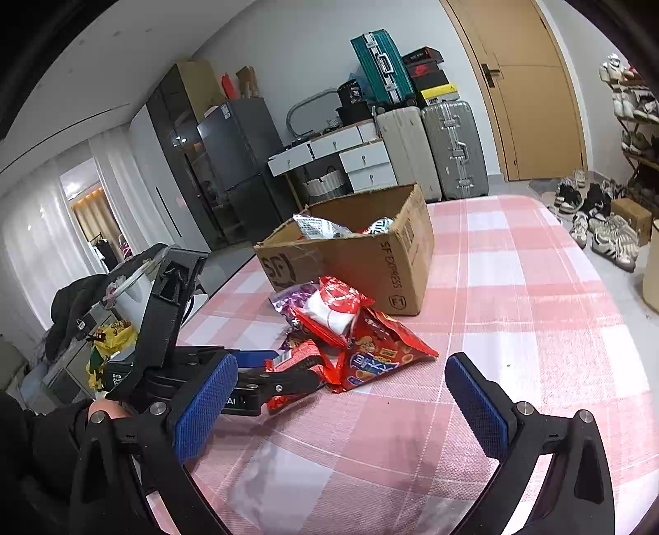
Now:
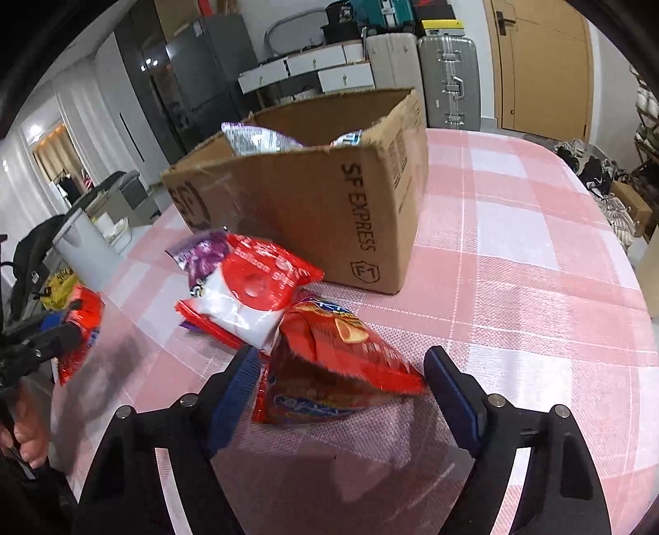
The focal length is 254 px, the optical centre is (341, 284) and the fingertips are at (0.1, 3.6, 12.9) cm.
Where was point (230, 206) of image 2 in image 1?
[314, 269]
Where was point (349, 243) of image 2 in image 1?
[386, 284]
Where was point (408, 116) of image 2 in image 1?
[413, 206]
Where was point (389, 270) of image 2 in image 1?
[411, 300]
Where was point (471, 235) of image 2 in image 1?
[464, 275]
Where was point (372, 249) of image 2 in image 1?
[400, 286]
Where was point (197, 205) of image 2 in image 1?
[286, 269]
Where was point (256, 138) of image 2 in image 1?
[318, 225]
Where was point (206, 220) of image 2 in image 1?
[292, 280]
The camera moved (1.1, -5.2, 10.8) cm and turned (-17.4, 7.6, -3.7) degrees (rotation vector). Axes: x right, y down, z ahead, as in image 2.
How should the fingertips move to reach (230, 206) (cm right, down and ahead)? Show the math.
Match in image 1: (314, 269)
Lens distortion: too large to triangulate
Depth: about 15.5 cm
Right of the camera: about -7.6 cm
Down from the camera: about -5.3 cm
From the fingertips = (right, down, depth) - fingertips = (-7.6, -5.3, 15.5) - (0.1, 3.6, 12.9) = (-7.7, -8.9, 2.6) cm
Between the fingers? no
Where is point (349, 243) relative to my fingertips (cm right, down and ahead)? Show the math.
Match in image 1: (386, 284)
Lens distortion: small
Corrected for the turn = (386, 284) rotated by (17.4, -7.6, 3.7) degrees = (355, 207)
Parallax in y = 207 - 243 = -36 px
Pixels from centre = 207 - 284 = -77 px
Depth = (focal length * move down - pixels from centre * move ahead) / parallax = (254 * (-5.2) - (-77) * 10.8) / (-36) = (-1320.8 - (-831.6)) / (-36) = -489.2 / (-36) = 13.6 cm
Right of the camera = (x - centre x) * depth / focal length = (349 - 341) * 13.6 / 254 = 0.4 cm
Down from the camera = (y - centre y) * depth / focal length = (243 - 284) * 13.6 / 254 = -2.2 cm
From the fingertips = (right, down, depth) - fingertips = (0.4, -2.2, 13.6) - (0.1, 3.6, 12.9) = (0.3, -5.8, 0.7) cm
Between the fingers? no
